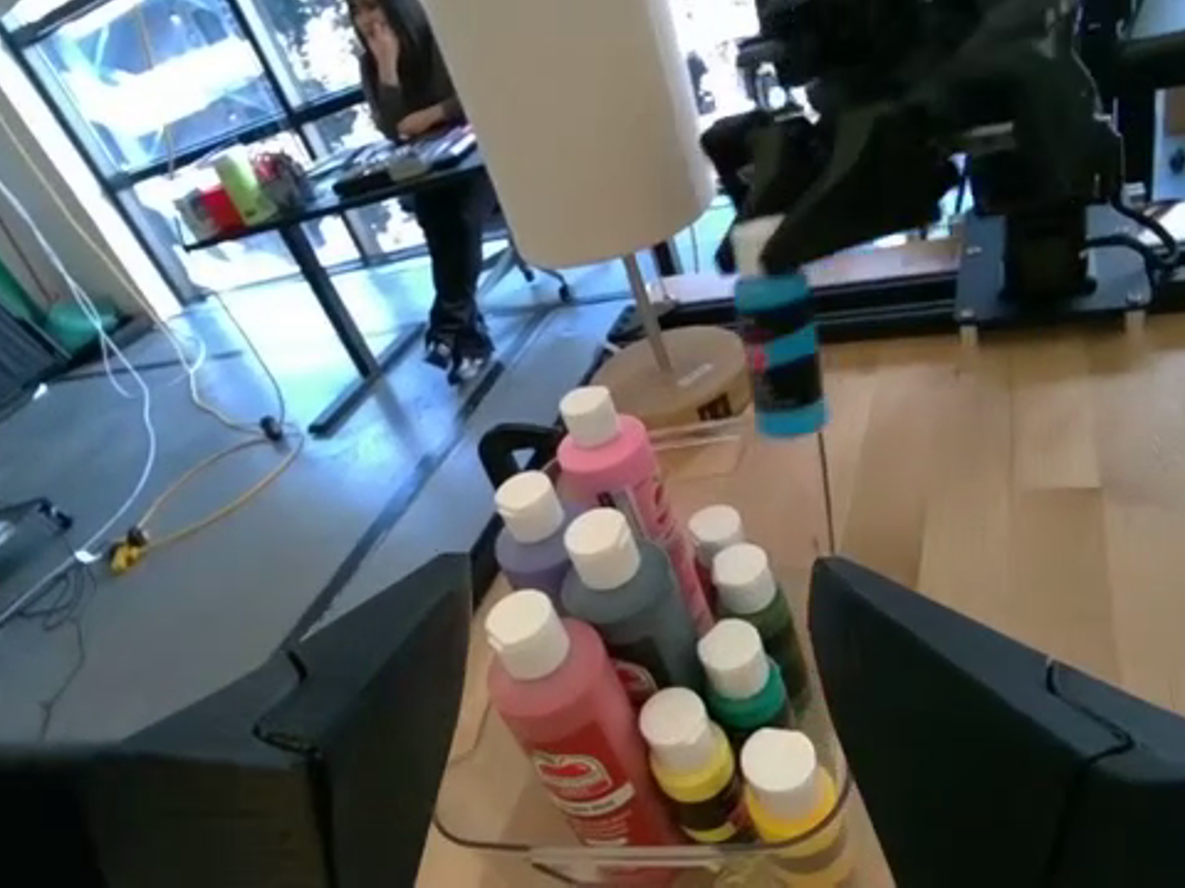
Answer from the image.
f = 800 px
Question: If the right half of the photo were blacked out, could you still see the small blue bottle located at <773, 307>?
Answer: No

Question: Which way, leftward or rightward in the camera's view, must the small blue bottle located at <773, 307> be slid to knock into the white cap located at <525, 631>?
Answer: Leftward

